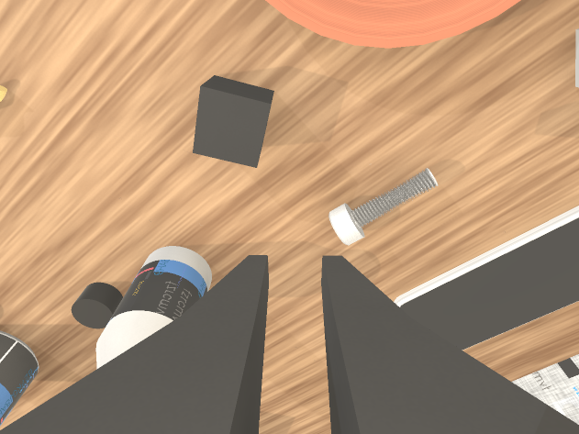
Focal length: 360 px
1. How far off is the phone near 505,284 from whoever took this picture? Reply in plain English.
The camera depth at the phone near 505,284 is 23.5 cm.
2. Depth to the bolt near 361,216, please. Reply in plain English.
The bolt near 361,216 lies at roughly 20.3 cm from the camera.
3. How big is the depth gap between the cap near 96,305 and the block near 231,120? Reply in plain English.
Seen from the camera, the cap near 96,305 lies further off than the block near 231,120 by about 7.6 cm.
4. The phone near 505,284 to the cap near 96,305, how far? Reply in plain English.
The distance from the phone near 505,284 to the cap near 96,305 is 27.1 cm.
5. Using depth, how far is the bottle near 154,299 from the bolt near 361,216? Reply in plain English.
Taking depth into account, the bottle near 154,299 and the bolt near 361,216 are 12.3 cm apart.
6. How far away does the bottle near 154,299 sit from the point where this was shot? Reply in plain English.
Measured from the camera, the bottle near 154,299 is 18.9 cm away.
